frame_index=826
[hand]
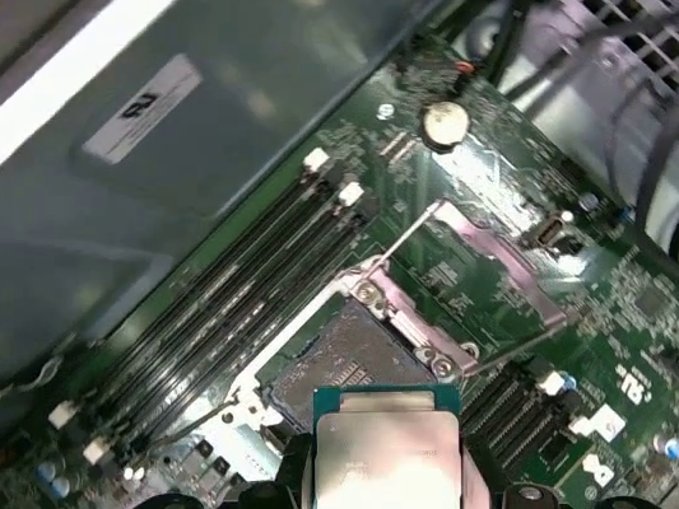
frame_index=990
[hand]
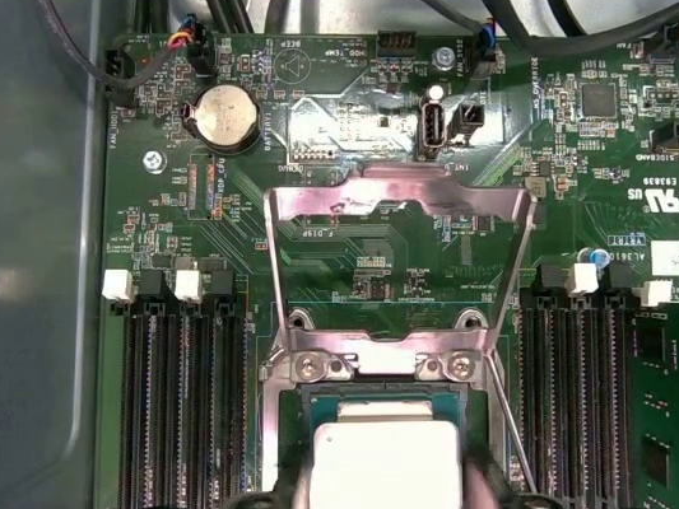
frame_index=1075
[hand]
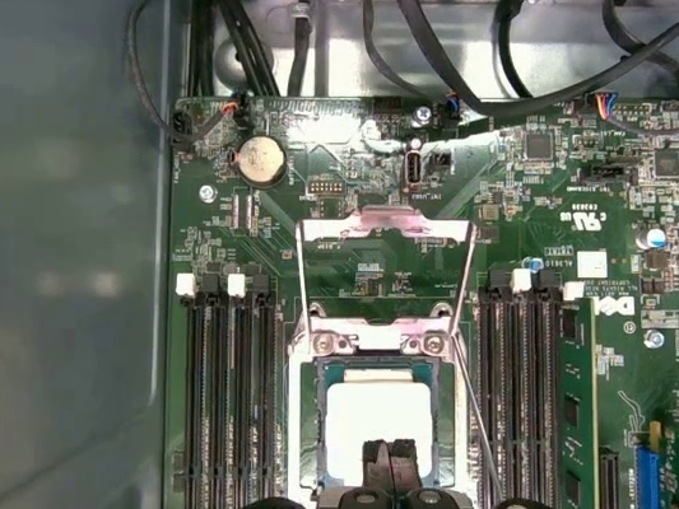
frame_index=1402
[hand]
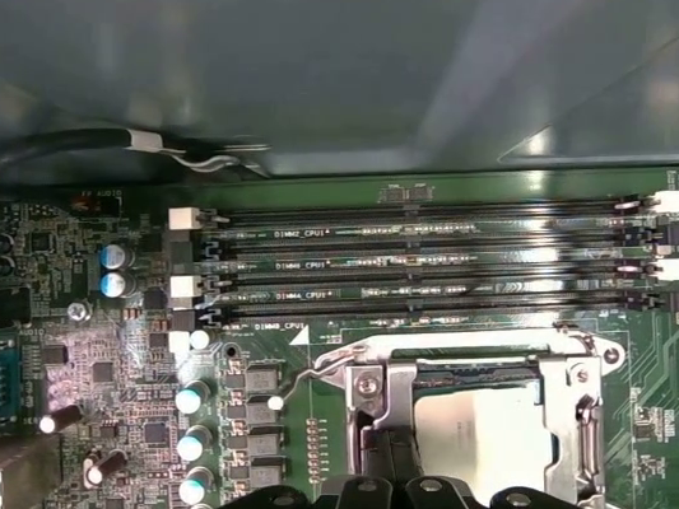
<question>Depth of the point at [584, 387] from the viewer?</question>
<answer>Close to 16.1 centimeters.</answer>
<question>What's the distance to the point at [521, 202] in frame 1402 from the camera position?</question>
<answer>Roughly 16.6 centimeters.</answer>
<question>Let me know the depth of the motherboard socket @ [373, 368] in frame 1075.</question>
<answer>Approximately 21.2 centimeters.</answer>
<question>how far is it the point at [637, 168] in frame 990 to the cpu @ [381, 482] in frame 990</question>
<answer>Looks like 13.0 centimeters.</answer>
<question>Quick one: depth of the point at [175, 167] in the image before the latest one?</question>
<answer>Somewhere near 22.5 centimeters.</answer>
